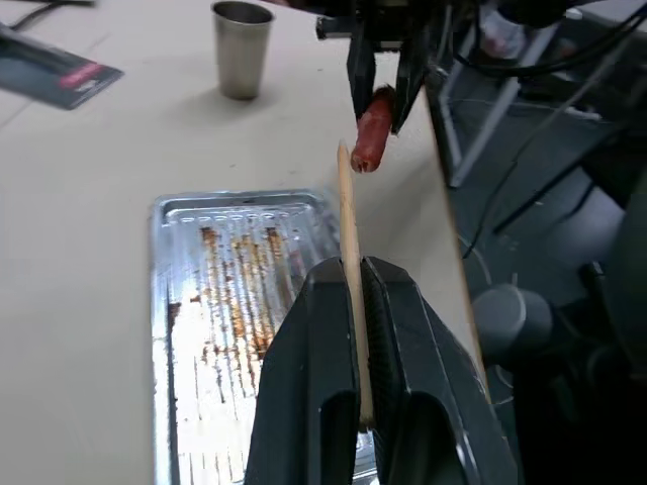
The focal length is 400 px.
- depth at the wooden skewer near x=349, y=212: 11 cm
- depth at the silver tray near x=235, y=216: 31 cm
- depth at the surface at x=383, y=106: 22 cm
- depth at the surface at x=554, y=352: 41 cm
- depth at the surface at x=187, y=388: 22 cm
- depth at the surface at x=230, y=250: 29 cm
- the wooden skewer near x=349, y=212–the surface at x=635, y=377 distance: 35 cm
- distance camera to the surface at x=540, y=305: 46 cm
